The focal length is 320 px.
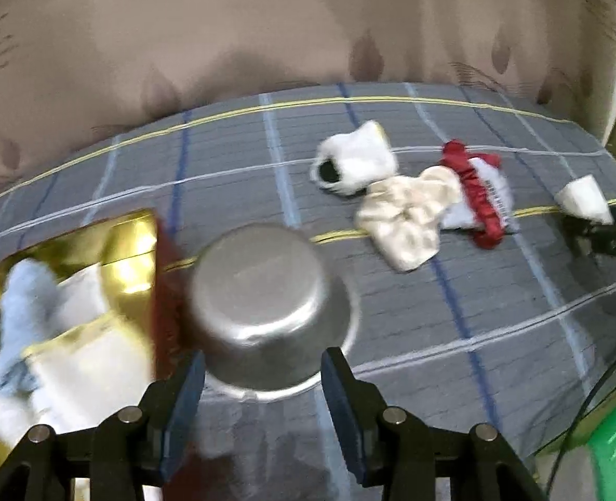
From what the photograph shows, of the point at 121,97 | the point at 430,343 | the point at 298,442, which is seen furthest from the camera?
the point at 121,97

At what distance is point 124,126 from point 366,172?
0.333 meters

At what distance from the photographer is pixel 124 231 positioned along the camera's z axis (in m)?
0.219

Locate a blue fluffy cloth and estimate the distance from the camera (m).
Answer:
(23,294), 0.153 m

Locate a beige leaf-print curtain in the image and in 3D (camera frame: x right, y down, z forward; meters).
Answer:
(215,13), at (-0.097, -0.287, 0.294)

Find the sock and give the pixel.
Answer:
(356, 159)

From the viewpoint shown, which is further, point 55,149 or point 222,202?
point 55,149

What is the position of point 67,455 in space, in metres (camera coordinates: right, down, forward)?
(-0.060, 0.053, 0.051)

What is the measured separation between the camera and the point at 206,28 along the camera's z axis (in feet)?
1.000

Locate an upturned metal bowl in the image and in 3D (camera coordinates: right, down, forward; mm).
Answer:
(267,294), at (-22, 24, 174)

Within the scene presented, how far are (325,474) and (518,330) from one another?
169mm

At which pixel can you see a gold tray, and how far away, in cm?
(127, 242), 22.8 cm

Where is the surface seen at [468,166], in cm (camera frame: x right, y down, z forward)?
(15.4, -8.0, 26.9)

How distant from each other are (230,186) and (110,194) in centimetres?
14.3

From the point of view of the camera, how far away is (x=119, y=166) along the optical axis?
1.094ft

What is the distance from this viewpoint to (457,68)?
0.419m

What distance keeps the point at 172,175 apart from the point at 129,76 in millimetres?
164

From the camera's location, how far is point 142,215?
21.3cm

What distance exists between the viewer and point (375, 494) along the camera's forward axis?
0.135m

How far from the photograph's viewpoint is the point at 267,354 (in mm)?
165

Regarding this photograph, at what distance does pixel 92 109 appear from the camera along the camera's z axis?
0.330 meters
